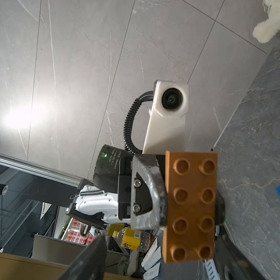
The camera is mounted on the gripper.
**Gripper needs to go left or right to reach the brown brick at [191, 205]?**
That's right.

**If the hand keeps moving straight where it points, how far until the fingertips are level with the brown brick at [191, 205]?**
0.5 inches along the approach axis.

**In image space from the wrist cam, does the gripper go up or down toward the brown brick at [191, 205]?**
Go up to aim at the brown brick at [191, 205].

